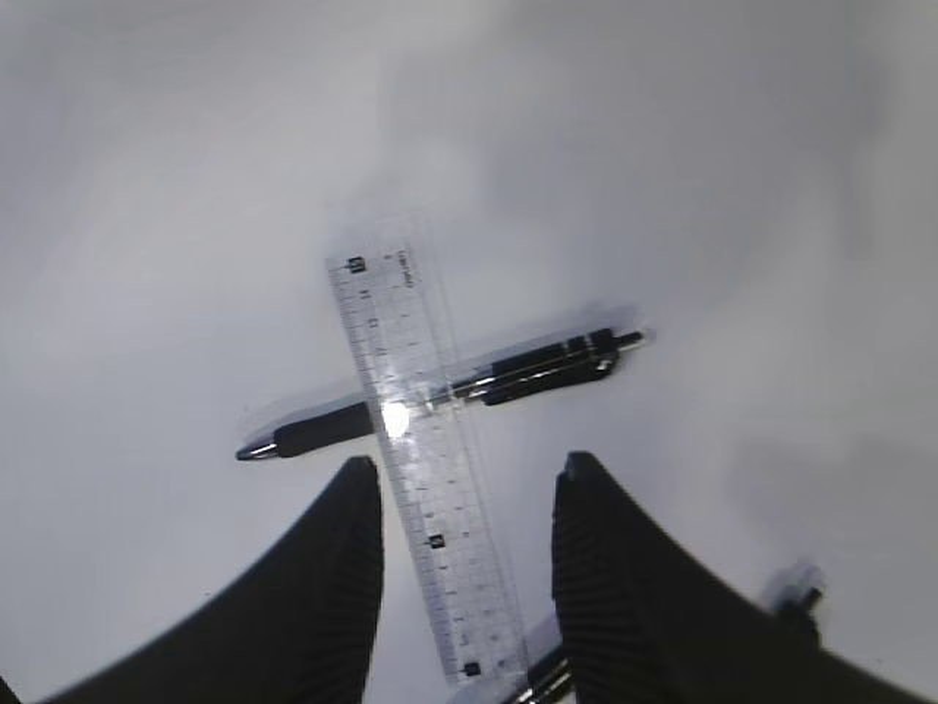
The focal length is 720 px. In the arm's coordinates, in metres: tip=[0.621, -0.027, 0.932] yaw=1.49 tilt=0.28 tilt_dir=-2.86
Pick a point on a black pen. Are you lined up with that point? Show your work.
Black pen: pixel (584, 358)
Going straight down, the gripper lands at: (496, 334)
Gap right in the picture ≈ 0.030 m
Gap up in the picture ≈ -0.007 m
Picture right, in the arm's axes = (cos(yaw), sin(yaw)) = (cos(1.49), sin(1.49)) = (0.081, 0.997)
Picture up, in the arm's axes = (-sin(yaw), cos(yaw)) = (-0.997, 0.081)
Move = gap right × picture right + gap up × picture up = 0.030 × (0.081, 0.997) + (-0.007) × (-0.997, 0.081) = (0.009, 0.029) m
Goal = tip + move = (0.621, -0.027) + (0.009, 0.029) = (0.630, 0.002) m
Length of the move = √(0.009² + 0.029²) = 0.030 m
Lined up (within 0.02 m)? 0.030 ≥ 0.02, so no
